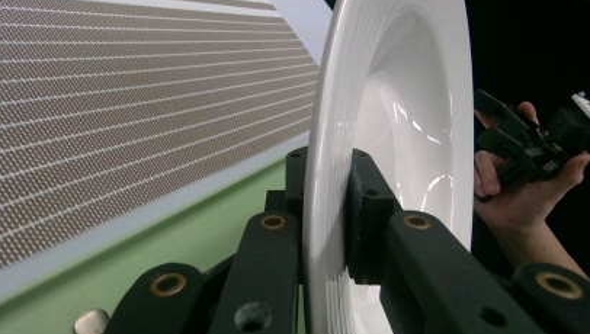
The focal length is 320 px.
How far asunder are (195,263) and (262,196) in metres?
0.072

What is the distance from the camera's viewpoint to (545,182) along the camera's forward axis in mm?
376

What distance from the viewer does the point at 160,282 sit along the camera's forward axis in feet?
0.198

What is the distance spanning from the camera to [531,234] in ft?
1.381

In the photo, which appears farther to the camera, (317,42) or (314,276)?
(317,42)

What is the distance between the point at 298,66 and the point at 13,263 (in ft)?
1.044

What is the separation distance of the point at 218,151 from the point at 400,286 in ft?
0.599

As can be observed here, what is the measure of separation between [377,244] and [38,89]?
0.194m

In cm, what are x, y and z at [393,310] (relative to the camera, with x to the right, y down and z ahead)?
(2.3, 3.4, 7.4)

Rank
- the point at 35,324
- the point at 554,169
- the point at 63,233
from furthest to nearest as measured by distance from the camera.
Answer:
the point at 554,169 > the point at 63,233 > the point at 35,324

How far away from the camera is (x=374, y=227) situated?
0.260ft

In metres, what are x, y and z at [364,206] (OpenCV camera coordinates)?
(0.017, 0.010, 0.078)

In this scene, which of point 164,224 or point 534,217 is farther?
point 534,217

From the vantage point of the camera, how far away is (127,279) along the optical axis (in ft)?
0.492

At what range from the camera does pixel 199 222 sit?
18.9 cm

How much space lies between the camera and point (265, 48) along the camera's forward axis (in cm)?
34.7

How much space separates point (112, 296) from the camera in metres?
0.143

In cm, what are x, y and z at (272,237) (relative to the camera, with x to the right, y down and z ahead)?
(-0.5, 1.6, 7.2)

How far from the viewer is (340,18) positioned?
0.080m

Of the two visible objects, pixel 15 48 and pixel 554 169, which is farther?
pixel 554 169

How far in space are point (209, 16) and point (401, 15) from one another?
0.233 meters

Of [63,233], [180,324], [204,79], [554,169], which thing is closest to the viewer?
[180,324]
